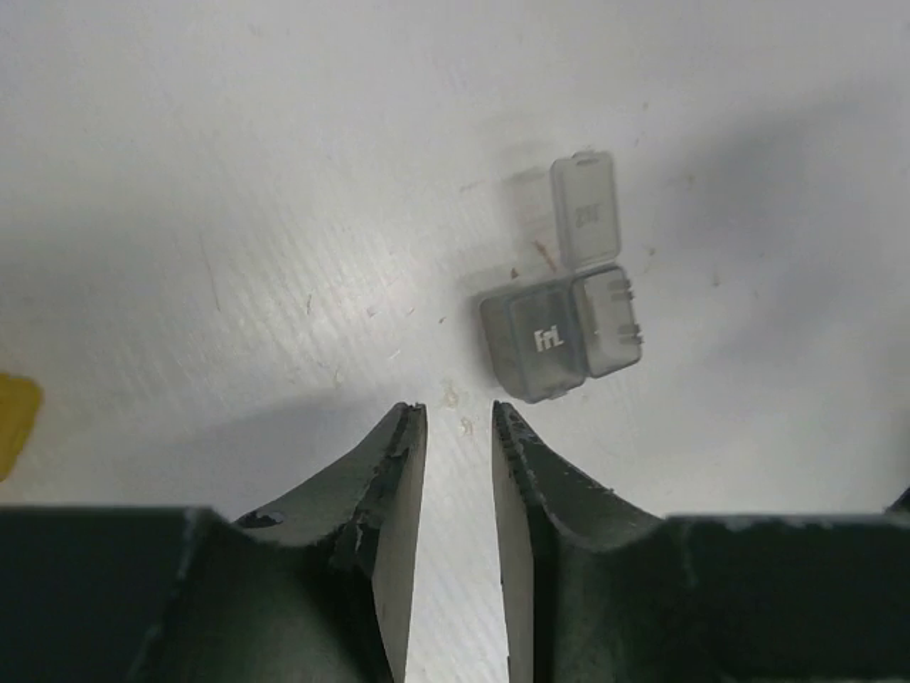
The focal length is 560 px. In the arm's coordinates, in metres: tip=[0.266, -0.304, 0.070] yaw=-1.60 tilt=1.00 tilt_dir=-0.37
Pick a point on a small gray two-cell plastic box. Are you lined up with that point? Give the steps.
Small gray two-cell plastic box: at (563, 330)
Spot straight below the gripper: (391, 403)
Offset right in the picture ≈ 0.055 m
Offset up in the picture ≈ 0.027 m
Picture right, in the arm's axes = (cos(yaw), sin(yaw)) = (cos(-1.60), sin(-1.60)) = (-0.029, -1.000)
Picture up, in the arm's axes = (-sin(yaw), cos(yaw)) = (1.000, -0.029)
Move = offset right * picture right + offset up * picture up = 0.055 * (-0.029, -1.000) + 0.027 * (1.000, -0.029) = (0.025, -0.056) m
New position = tip + move = (0.266, -0.304) + (0.025, -0.056) = (0.291, -0.360) m
Length of the move = sqrt(0.025^2 + (-0.056)^2) = 0.061 m
Lined up (within 0.02 m)? 0.061 >= 0.02, so no
